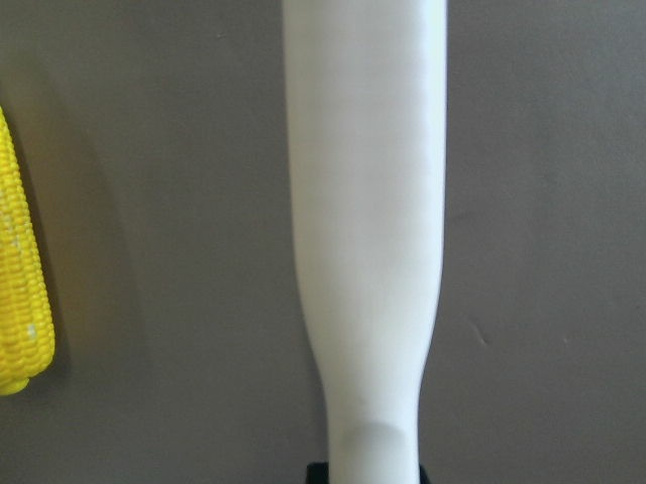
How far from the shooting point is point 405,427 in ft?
0.373

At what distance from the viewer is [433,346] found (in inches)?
10.44

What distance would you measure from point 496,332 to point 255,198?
153mm

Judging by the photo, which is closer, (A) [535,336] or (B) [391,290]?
(B) [391,290]

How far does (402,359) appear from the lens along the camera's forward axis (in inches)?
4.38

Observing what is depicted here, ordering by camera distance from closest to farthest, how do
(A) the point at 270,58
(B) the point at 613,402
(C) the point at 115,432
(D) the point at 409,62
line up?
(D) the point at 409,62 < (A) the point at 270,58 < (B) the point at 613,402 < (C) the point at 115,432

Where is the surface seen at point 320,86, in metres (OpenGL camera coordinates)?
(-0.001, 0.035, -0.107)

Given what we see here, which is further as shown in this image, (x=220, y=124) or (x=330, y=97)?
(x=220, y=124)

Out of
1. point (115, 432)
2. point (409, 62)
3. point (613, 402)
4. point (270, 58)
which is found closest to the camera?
point (409, 62)

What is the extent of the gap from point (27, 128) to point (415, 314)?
25.2cm

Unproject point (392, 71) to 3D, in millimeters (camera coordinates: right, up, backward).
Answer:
(15, 38, -105)

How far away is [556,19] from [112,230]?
26.0cm

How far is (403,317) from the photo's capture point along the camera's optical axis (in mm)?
110

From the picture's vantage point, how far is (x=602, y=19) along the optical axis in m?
0.227

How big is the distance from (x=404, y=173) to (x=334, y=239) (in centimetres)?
2.2

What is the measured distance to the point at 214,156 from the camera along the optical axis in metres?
0.254

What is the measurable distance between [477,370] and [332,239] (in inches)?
7.62

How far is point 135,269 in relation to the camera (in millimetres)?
270

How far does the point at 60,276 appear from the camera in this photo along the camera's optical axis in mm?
275

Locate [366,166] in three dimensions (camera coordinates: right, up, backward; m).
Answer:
(0.010, 0.017, -0.106)

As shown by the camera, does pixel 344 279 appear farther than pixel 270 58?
No

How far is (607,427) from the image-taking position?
26.6 cm

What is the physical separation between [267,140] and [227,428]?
0.174m
